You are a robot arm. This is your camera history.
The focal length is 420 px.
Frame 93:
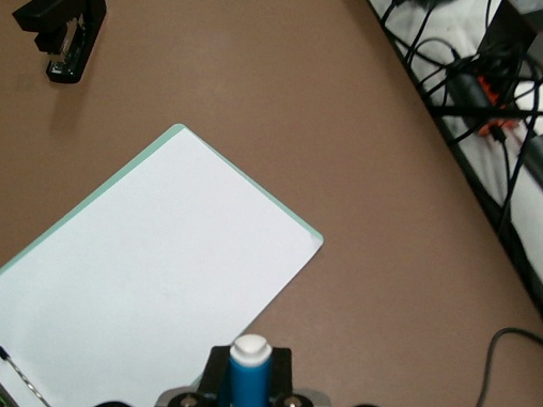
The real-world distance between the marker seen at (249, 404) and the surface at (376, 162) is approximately 368 mm.
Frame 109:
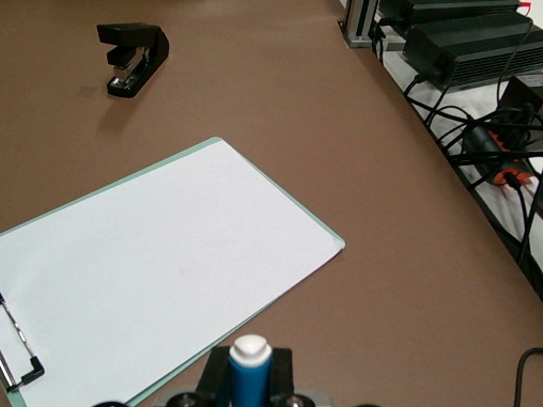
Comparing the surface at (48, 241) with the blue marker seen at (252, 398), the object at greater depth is the surface at (48, 241).
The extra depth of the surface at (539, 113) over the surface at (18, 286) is 163 mm.
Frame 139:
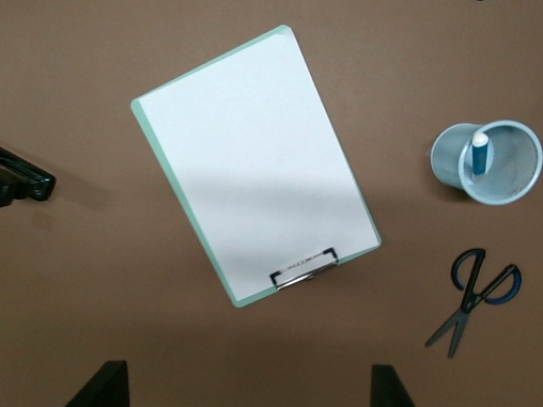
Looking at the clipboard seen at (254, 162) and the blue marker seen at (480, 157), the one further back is the clipboard.
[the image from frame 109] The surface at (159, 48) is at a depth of 630 mm.
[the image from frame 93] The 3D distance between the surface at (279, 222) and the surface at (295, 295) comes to 78 mm.
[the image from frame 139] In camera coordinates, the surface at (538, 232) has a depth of 543 mm.
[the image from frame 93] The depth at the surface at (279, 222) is 432 mm.
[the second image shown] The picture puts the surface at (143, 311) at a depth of 354 mm.
